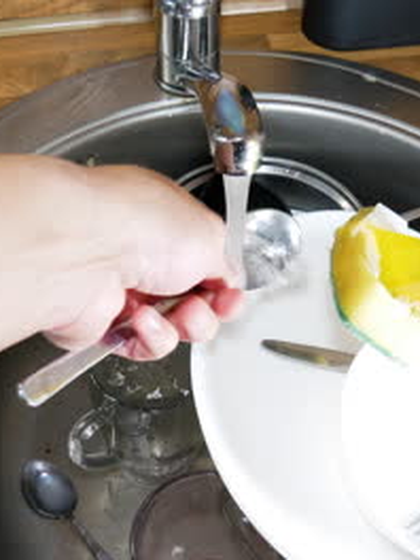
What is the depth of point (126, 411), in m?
0.610
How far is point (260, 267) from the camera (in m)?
0.606
